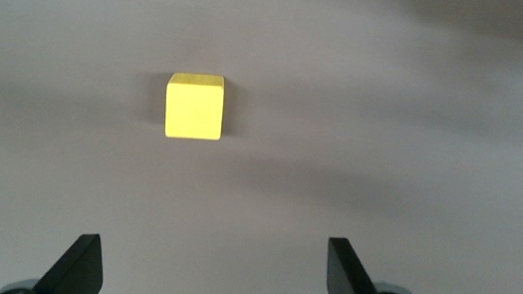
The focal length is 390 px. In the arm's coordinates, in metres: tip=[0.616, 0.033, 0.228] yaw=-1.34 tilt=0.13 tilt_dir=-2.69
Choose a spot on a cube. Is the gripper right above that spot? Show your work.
Cube: at (195, 107)
Where the gripper would land: (223, 122)
Gap right in the picture ≈ -0.024 m
Gap up in the picture ≈ 0.016 m
Picture right, in the arm's axes = (cos(yaw), sin(yaw)) = (cos(-1.34), sin(-1.34)) = (0.229, -0.973)
Picture up, in the arm's axes = (-sin(yaw), cos(yaw)) = (0.973, 0.229)
Move = gap right × picture right + gap up × picture up = -0.024 × (0.229, -0.973) + 0.016 × (0.973, 0.229) = (0.010, 0.027) m
Goal = tip + move = (0.616, 0.033) + (0.010, 0.027) = (0.626, 0.060) m
Length of the move = √(0.010² + 0.027²) = 0.029 m
Lined up (within 0.02 m)? 0.029 ≥ 0.02, so no
